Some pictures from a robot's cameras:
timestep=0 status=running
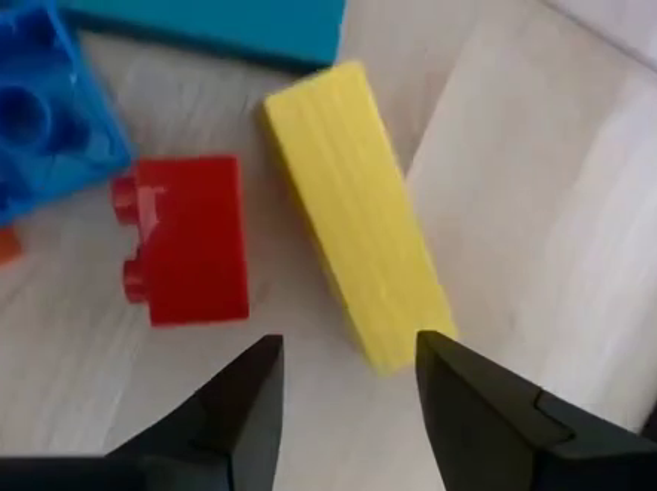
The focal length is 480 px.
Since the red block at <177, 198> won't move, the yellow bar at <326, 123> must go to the left in the image to meet it.
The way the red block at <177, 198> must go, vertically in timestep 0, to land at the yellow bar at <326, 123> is up.
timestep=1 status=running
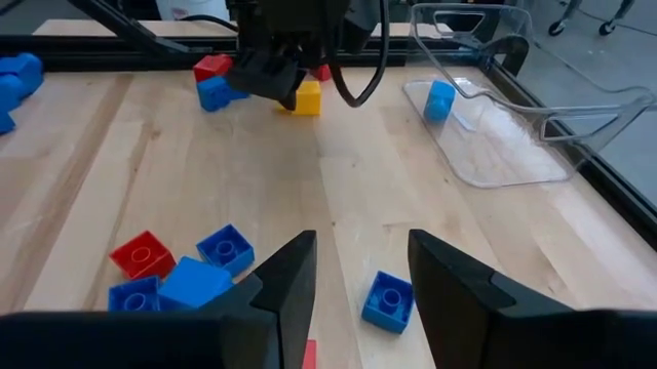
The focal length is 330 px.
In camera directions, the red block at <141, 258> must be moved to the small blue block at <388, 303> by 0.186 m right, 0.028 m down and 0.020 m back.
